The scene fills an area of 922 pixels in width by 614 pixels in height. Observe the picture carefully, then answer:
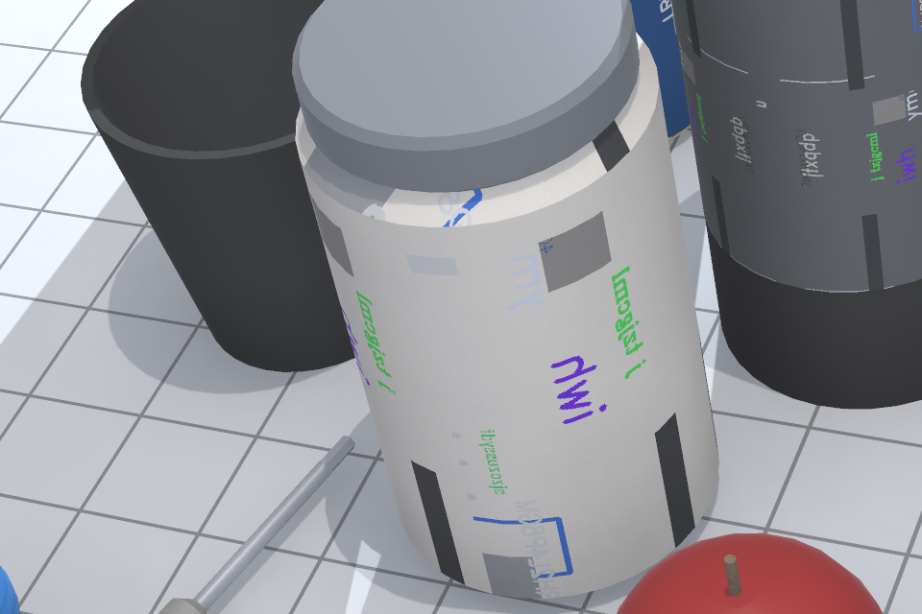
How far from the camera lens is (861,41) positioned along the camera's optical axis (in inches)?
23.69

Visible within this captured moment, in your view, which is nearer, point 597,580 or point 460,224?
point 460,224

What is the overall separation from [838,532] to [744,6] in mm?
132

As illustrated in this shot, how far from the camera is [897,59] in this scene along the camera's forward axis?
0.61m

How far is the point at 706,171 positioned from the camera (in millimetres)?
659

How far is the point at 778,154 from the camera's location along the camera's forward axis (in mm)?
629

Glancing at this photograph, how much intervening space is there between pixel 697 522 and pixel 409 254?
0.394 ft

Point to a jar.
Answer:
(512, 281)

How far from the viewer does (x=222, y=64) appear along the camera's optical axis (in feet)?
2.40

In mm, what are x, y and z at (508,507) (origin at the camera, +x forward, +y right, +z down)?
(624, 11, 45)

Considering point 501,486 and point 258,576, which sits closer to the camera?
point 501,486

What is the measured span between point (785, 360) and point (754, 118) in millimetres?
78

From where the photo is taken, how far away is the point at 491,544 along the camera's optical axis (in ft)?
2.08

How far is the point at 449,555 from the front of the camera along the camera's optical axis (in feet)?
2.12

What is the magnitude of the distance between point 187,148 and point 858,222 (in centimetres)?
19.3

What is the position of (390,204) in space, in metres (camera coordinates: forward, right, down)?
(0.571, -0.015, -0.021)

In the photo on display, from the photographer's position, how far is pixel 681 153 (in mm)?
763

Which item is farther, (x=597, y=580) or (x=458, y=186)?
(x=597, y=580)
